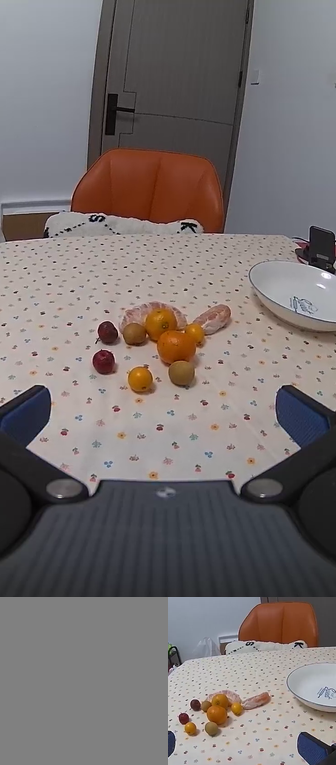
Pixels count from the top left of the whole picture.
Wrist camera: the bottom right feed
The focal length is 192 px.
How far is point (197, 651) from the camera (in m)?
1.830
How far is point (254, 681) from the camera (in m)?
0.541
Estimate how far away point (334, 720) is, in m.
0.344
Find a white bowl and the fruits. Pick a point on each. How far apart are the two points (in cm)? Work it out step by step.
White bowl: at (329, 686), depth ≈ 44.4 cm
Fruits: at (215, 711), depth ≈ 38.7 cm
Difference in the image plane ≈ 28.2 cm
Depth difference = 44.4 - 38.7 = 5.7 cm
Straight-line distance = √(difference in the image plane² + depth difference²) = √(28.2² + 5.7²) = 28.8 cm
